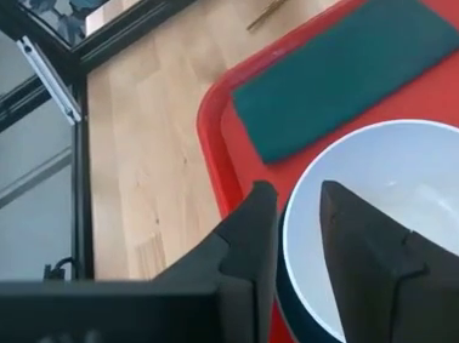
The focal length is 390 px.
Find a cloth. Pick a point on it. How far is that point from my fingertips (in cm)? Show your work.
Where the fingertips would meet: at (304, 204), depth ≈ 10.9 cm
Cloth: at (392, 39), depth ≈ 41.5 cm
Ahead = object depth − fingertip depth = 41.5 − 10.9 = 30.6 cm
Right of the fingertips ≈ 12.4 cm
Down from the fingertips ≈ -12.3 cm
Total distance = √(ahead² + right² + down²) = √(30.6² + 12.4² + (-12.3)²) = 35.2 cm
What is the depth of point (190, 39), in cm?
59.3
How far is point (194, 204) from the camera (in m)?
0.42
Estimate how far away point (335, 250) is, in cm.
9.4
